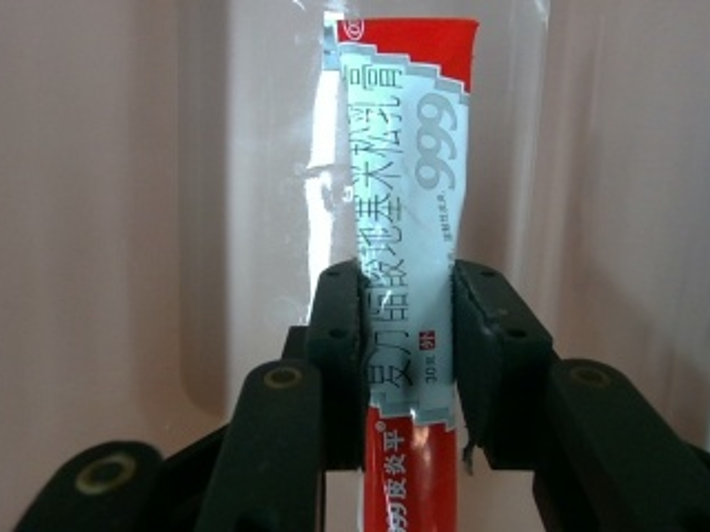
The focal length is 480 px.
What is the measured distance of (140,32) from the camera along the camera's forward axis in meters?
0.184

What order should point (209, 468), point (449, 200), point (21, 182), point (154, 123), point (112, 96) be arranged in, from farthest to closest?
point (154, 123) → point (112, 96) → point (21, 182) → point (449, 200) → point (209, 468)

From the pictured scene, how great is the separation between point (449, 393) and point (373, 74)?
6.4cm

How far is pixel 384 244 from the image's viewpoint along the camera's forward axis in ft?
0.310

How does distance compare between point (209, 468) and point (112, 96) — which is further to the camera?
point (112, 96)

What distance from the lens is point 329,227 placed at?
198mm

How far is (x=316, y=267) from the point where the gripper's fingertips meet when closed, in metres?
0.093

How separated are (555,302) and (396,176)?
0.122 meters

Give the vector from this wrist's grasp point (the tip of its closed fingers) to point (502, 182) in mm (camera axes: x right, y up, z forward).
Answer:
(44, 40, 71)

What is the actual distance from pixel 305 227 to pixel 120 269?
7.1 cm

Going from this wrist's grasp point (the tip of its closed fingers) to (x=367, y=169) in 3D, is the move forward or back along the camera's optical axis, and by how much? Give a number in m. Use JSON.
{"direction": "back", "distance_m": 0.020}

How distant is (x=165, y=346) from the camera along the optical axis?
20.3cm

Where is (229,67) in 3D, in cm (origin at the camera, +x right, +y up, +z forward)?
(-5.1, 8.0, 19.6)

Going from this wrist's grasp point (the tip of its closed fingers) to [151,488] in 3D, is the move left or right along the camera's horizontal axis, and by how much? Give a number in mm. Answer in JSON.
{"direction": "left", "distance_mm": 36}

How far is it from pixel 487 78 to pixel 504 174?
3.6 cm

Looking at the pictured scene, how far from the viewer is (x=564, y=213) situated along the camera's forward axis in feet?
0.595

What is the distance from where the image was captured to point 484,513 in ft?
0.669

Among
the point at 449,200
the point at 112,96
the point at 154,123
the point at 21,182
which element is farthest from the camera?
the point at 154,123

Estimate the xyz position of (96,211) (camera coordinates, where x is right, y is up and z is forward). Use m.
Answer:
(-0.088, 0.019, 0.166)

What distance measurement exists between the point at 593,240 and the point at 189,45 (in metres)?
0.178

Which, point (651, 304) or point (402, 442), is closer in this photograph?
point (402, 442)

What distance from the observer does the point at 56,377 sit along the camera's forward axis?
0.495 ft

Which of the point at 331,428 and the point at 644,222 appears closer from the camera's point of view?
the point at 331,428

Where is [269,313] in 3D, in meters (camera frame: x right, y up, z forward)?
(-0.037, -0.020, 0.208)

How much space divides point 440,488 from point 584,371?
1.75 inches

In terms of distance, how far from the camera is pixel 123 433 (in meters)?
0.176

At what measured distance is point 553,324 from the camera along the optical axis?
7.39 inches
